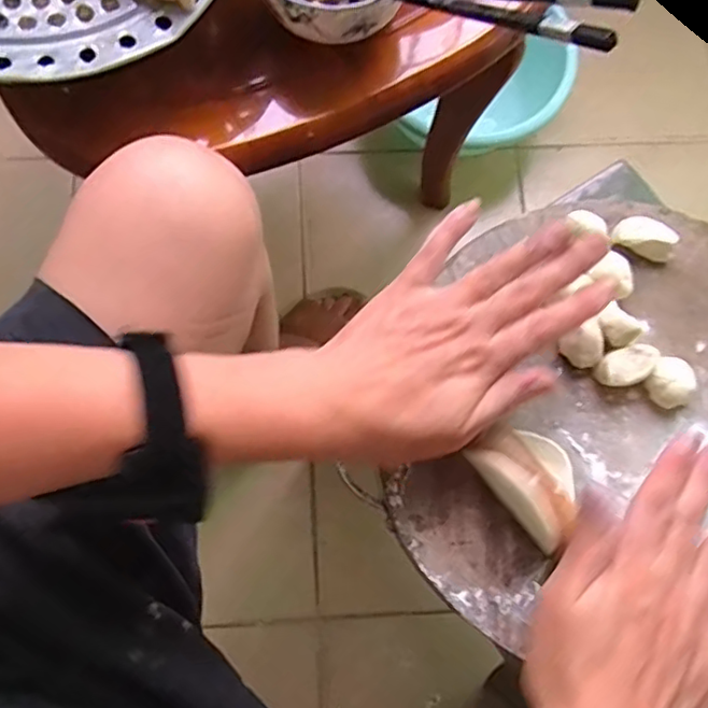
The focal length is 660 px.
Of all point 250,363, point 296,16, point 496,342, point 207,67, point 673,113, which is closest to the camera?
point 250,363

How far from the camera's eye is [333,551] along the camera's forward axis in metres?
0.785

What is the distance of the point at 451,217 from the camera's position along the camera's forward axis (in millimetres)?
356

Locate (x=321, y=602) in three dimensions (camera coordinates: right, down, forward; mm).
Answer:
(-38, 290, 766)

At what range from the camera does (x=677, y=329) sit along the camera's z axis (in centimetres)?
40.1

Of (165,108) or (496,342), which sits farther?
(165,108)

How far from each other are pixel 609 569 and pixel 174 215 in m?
0.276

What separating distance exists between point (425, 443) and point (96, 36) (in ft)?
1.014

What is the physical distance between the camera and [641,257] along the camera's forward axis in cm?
40.7

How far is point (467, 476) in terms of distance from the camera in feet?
1.208

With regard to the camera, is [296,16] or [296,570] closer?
[296,16]

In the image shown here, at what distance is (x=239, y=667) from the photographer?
73.2 centimetres

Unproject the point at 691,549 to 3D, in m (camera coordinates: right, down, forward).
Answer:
(0.166, 0.096, 0.325)

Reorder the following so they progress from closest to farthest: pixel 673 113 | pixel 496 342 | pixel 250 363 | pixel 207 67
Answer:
1. pixel 250 363
2. pixel 496 342
3. pixel 207 67
4. pixel 673 113

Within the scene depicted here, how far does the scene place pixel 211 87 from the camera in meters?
0.495

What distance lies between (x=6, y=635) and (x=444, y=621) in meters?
0.548

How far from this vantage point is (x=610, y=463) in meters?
0.377

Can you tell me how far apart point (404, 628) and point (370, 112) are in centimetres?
57.4

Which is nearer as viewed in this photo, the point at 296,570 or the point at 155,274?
the point at 155,274

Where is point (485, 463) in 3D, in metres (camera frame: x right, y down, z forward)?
(0.069, 0.058, 0.348)

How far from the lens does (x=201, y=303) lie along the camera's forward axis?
0.358 metres

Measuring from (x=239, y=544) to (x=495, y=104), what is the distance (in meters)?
0.651

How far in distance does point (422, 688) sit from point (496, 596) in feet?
1.505
